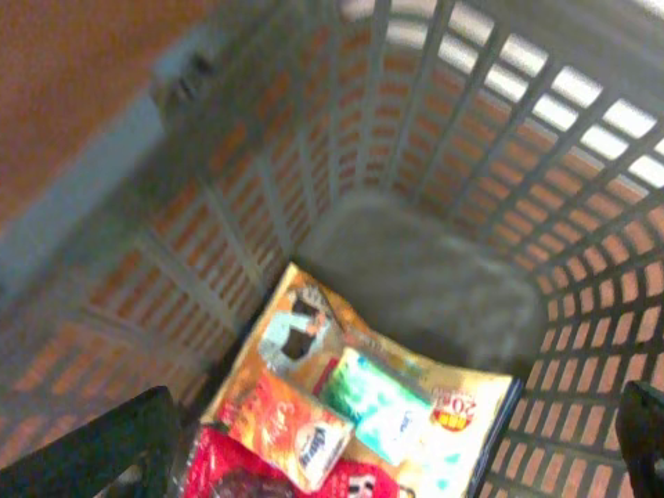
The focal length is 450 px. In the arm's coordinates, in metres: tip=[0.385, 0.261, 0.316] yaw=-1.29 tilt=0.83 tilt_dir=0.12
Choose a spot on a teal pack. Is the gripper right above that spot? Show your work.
Teal pack: pixel (367, 392)
Spot straight below the gripper: (339, 412)
Gap right in the image ≈ 0.020 m
Gap up in the image ≈ 0.014 m
Image right, in the arm's axes = (cos(yaw), sin(yaw)) = (cos(-1.29), sin(-1.29)) = (0.277, -0.961)
Image up, in the arm's axes = (-sin(yaw), cos(yaw)) = (0.961, 0.277)
Move = gap right * image right + gap up * image up = 0.020 * (0.277, -0.961) + 0.014 * (0.961, 0.277) = (0.019, -0.015) m
Goal = tip + move = (0.385, 0.261) + (0.019, -0.015) = (0.404, 0.246) m
Length of the move = sqrt(0.019^2 + (-0.015)^2) = 0.024 m
Lined up (within 0.02 m)? 0.024 >= 0.02, so no
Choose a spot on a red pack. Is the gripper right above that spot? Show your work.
Red pack: pixel (228, 472)
Spot straight below the gripper: (339, 412)
Gap right in the image ≈ -0.071 m
Gap up in the image ≈ -0.040 m
Image right, in the arm's axes = (cos(yaw), sin(yaw)) = (cos(-1.29), sin(-1.29)) = (0.277, -0.961)
Image up, in the arm's axes = (-sin(yaw), cos(yaw)) = (0.961, 0.277)
Move = gap right * image right + gap up * image up = -0.071 * (0.277, -0.961) + (-0.040) * (0.961, 0.277) = (-0.058, 0.057) m
Goal = tip + move = (0.385, 0.261) + (-0.058, 0.057) = (0.327, 0.318) m
Length of the move = sqrt((-0.058)^2 + 0.057^2) = 0.081 m
Lined up (within 0.02 m)? 0.081 >= 0.02, so no
